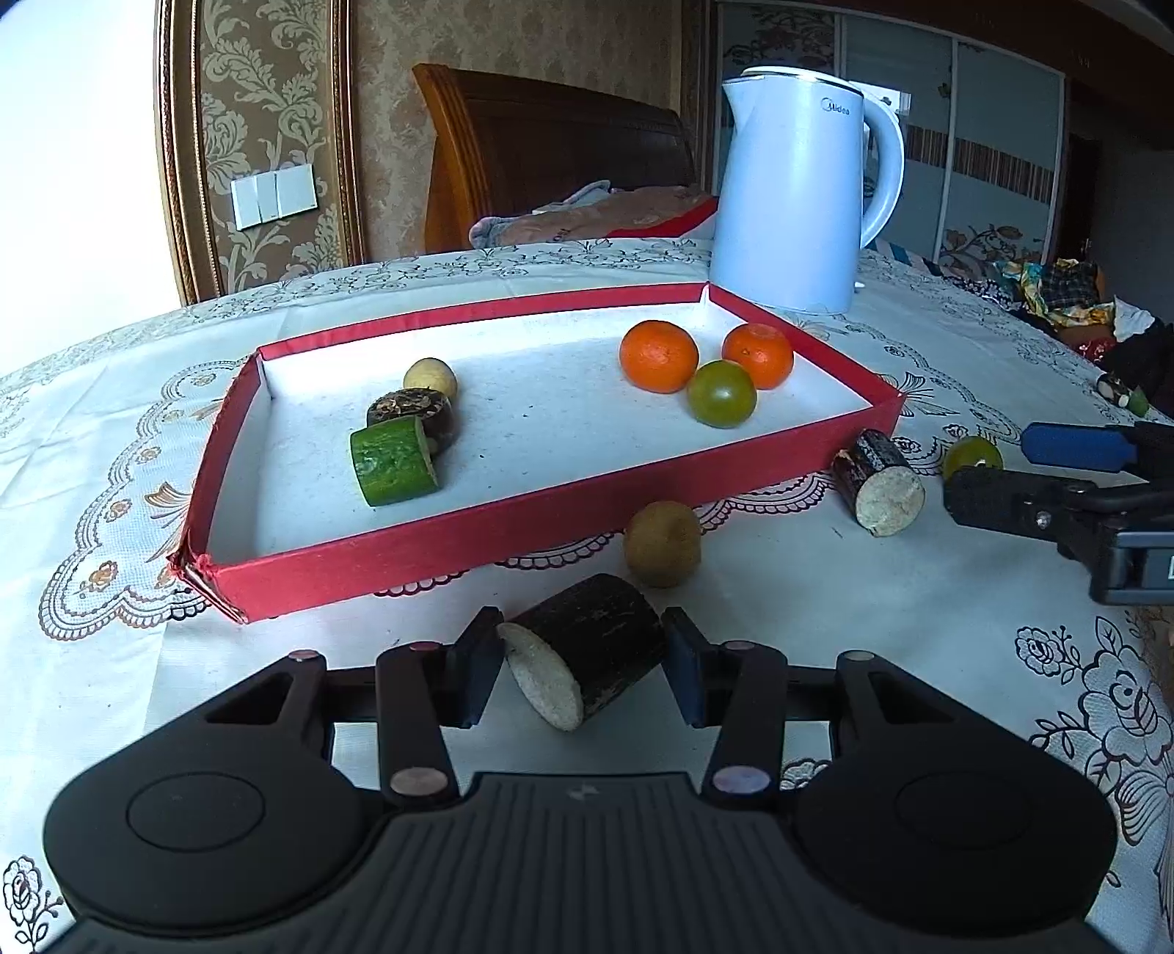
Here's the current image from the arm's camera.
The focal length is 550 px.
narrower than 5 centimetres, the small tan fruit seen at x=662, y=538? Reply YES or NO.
YES
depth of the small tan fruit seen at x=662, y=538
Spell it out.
Eighteen centimetres
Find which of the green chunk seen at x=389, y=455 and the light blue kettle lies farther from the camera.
The light blue kettle
